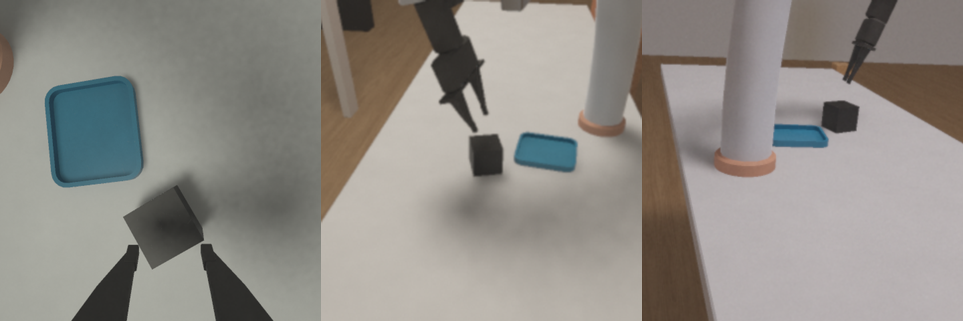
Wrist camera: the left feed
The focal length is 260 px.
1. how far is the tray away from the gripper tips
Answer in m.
0.152
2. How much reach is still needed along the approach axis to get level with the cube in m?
0.040
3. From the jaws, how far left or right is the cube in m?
0.003 to the left
